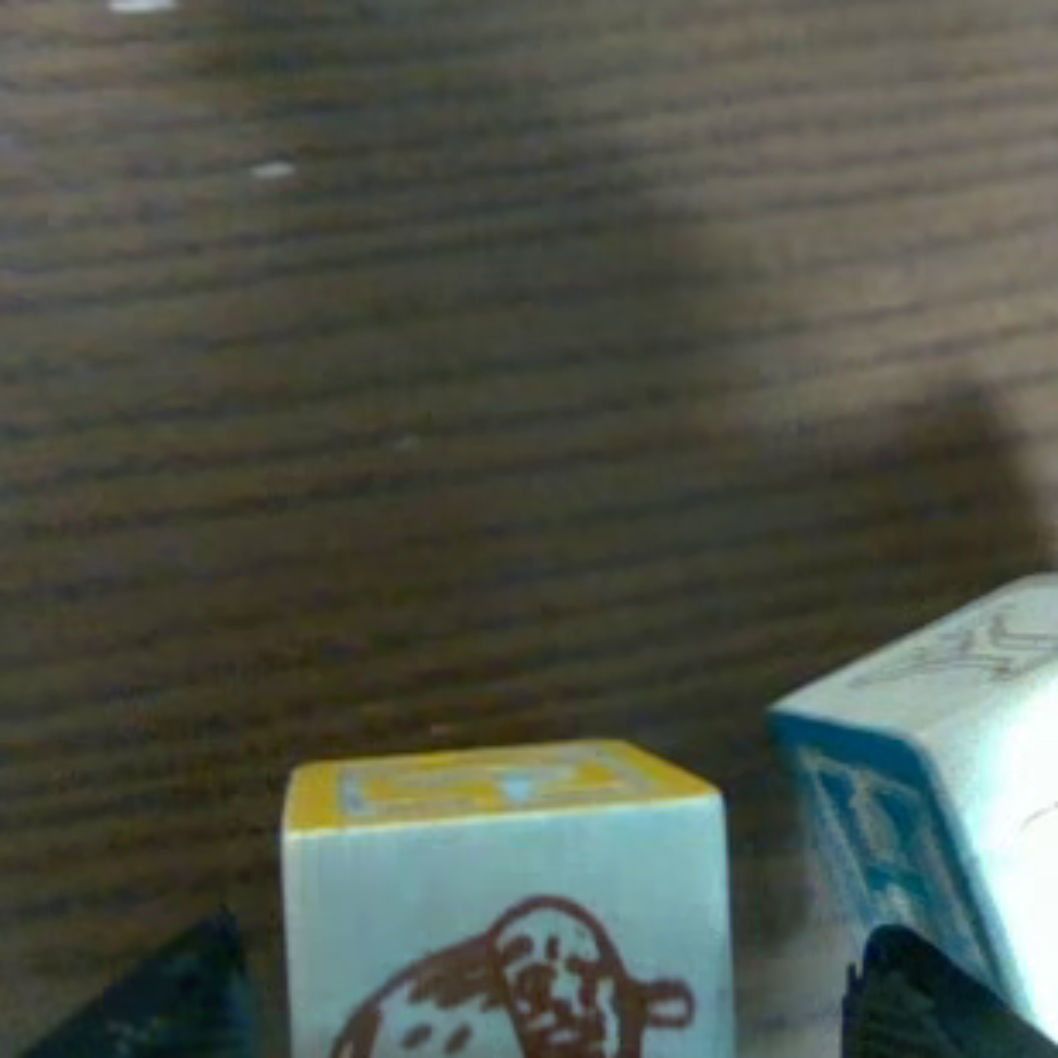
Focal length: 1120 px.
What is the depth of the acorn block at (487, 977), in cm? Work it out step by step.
Real span ≈ 2.9 cm
Edge pixels: (288, 984), (729, 970)
Span in pixels = √((729 − 288)² + (984 − 970)²) = 441 px
Depth = focal length × real span / span in pixels = 1120 × 2.9 / 441 = 7.4 cm
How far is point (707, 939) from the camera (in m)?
0.075
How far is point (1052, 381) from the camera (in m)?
0.115
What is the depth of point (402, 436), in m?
0.102
